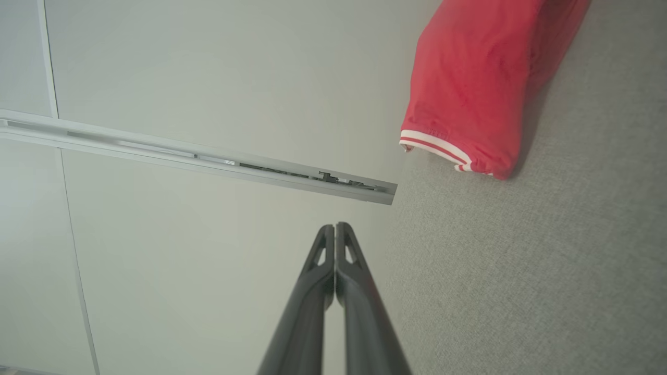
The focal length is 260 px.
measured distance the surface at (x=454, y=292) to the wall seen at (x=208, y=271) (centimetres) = 81
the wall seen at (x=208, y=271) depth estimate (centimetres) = 83
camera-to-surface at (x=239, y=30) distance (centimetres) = 63
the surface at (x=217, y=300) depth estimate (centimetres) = 86
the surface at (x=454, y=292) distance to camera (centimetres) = 23
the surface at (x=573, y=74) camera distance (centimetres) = 17
